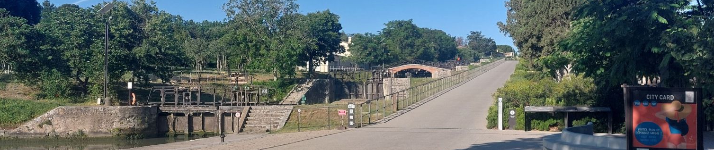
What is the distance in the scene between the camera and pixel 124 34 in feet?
144

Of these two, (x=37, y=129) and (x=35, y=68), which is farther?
(x=35, y=68)

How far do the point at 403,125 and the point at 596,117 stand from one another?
25.2 feet

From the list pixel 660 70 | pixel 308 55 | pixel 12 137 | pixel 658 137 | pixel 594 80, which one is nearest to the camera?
pixel 658 137

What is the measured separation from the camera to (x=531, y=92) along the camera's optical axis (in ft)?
80.2

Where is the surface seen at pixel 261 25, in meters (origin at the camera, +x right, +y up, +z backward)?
(-8.97, 4.69, -57.14)

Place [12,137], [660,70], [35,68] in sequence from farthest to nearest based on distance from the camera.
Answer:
[35,68]
[12,137]
[660,70]

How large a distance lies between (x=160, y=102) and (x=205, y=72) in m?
17.6

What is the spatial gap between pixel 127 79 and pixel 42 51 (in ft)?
38.3

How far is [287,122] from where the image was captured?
1323 inches

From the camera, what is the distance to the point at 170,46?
4656cm

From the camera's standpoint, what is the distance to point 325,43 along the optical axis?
71.2 m

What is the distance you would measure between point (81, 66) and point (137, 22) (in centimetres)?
959

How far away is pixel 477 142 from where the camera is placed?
1902cm

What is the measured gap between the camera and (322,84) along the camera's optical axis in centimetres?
5619

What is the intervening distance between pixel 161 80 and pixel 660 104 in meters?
46.9

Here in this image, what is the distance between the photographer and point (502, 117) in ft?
78.5

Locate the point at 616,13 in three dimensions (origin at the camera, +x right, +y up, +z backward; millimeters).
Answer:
(6633, 1580, -15672)

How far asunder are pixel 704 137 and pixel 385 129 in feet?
36.4

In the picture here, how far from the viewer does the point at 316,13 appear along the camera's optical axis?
79221 mm

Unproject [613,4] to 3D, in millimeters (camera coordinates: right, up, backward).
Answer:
(6456, 1793, -15417)

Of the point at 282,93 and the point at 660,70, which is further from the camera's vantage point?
the point at 282,93

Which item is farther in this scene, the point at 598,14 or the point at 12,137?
the point at 12,137
